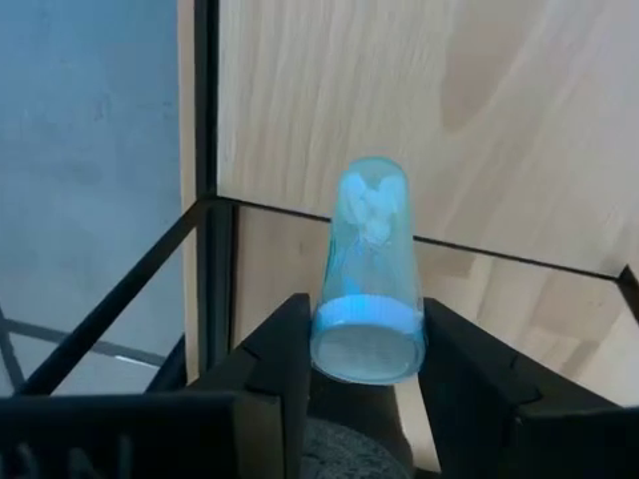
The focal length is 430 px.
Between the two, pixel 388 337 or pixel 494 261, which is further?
pixel 494 261

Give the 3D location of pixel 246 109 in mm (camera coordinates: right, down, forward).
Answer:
(-31, -55, 183)

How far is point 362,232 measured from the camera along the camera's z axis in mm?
102

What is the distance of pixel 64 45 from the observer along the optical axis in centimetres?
107.1

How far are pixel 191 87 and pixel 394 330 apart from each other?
0.585 feet

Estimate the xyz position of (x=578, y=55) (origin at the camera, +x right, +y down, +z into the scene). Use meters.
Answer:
(0.093, -0.066, 0.152)

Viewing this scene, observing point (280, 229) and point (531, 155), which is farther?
point (280, 229)

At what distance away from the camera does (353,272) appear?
3.55 inches

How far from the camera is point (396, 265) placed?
9.3cm

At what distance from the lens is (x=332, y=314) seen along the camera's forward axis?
83 mm

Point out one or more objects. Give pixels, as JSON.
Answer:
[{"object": "clear blue-tinted bottle", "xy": [368, 268]}]

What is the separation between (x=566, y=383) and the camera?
62mm

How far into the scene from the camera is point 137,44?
1023 millimetres

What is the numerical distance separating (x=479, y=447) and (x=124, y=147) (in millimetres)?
1261

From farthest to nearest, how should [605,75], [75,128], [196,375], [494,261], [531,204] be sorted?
[75,128] > [196,375] > [494,261] > [531,204] > [605,75]

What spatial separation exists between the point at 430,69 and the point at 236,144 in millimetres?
87

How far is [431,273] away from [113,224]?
1246 millimetres

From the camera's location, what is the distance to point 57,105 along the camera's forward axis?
45.48 inches
